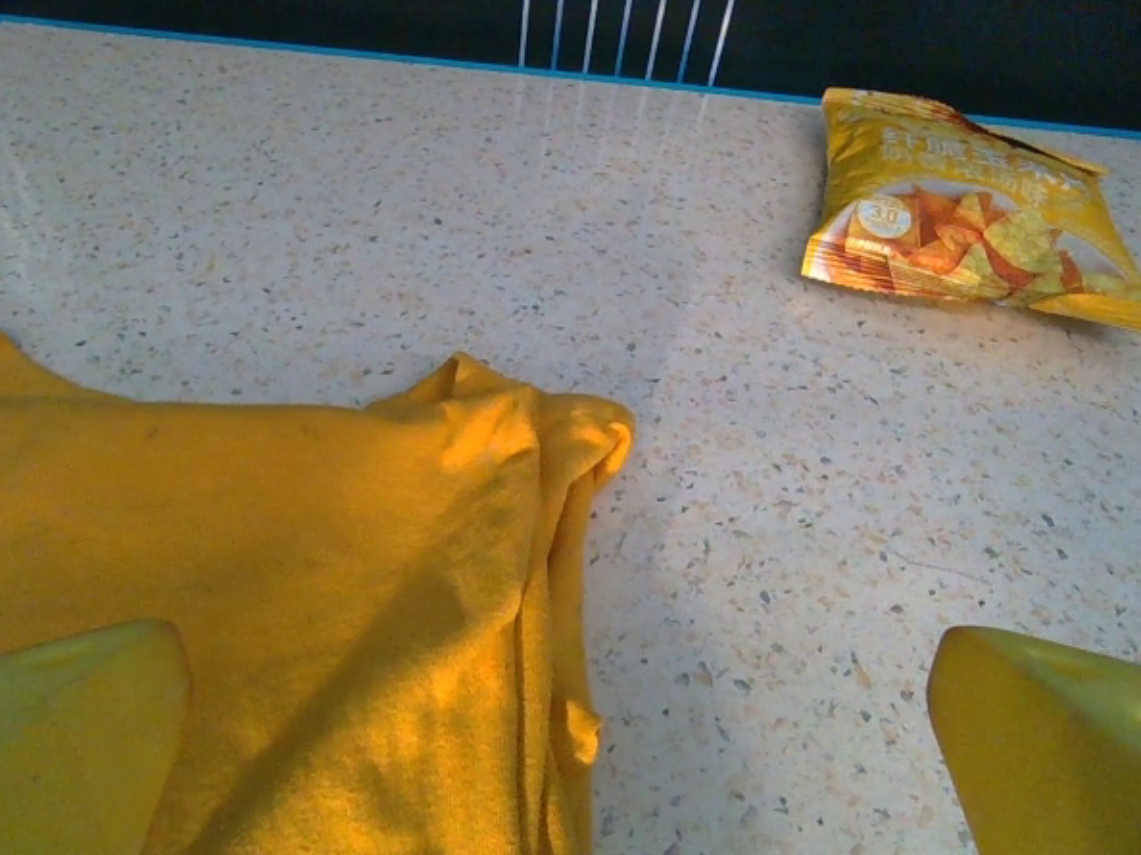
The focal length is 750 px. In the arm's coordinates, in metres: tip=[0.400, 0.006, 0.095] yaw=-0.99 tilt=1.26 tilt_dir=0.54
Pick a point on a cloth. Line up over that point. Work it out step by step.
Cloth: at (364, 571)
Spot straight below the gripper: (514, 819)
Error right in the image ≈ -0.036 m
Error up in the image ≈ 0.046 m
Image right, in the arm's axes = (cos(yaw), sin(yaw)) = (cos(-0.99), sin(-0.99)) = (0.549, -0.836)
Image up, in the arm's axes = (-sin(yaw), cos(yaw)) = (0.836, 0.549)
Move = error right × image right + error up × image up = -0.036 × (0.549, -0.836) + 0.046 × (0.836, 0.549) = (0.019, 0.055) m
Goal = tip + move = (0.400, 0.006) + (0.019, 0.055) = (0.419, 0.061) m
Length of the move = √(0.019² + 0.055²) = 0.058 m
Lined up already (within 0.02 m)? 0.058 ≥ 0.02, so no
